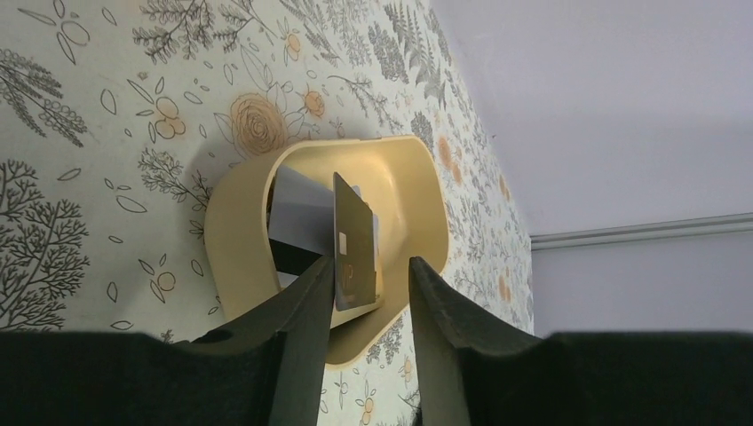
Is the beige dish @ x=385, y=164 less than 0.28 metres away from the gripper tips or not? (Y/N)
Y
